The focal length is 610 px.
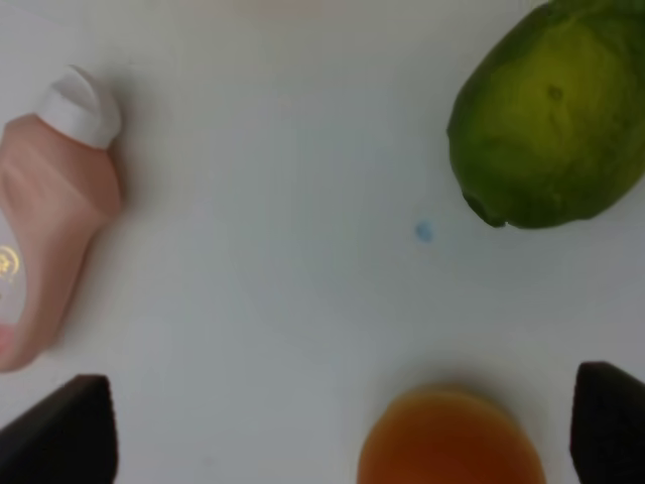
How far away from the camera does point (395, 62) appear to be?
24.5 centimetres

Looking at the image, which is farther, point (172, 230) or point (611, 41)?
point (172, 230)

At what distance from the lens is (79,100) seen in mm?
238

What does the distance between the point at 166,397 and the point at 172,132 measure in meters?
0.114

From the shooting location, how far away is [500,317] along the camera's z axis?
0.246 m

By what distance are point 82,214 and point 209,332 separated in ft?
0.232

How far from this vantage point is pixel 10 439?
0.304ft

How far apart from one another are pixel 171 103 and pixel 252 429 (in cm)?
14.3

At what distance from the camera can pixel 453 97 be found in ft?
0.798

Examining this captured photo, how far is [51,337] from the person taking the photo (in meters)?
0.262

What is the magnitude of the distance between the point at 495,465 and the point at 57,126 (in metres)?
0.201

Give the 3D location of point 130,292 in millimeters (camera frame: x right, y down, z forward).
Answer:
(-84, 21, 268)

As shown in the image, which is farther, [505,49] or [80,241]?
[80,241]

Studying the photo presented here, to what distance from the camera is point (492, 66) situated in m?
0.200

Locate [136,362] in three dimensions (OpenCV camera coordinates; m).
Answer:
(-0.082, 0.052, 0.270)

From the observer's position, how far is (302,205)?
254 millimetres

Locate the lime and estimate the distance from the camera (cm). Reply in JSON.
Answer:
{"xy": [551, 121], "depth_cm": 18.4}
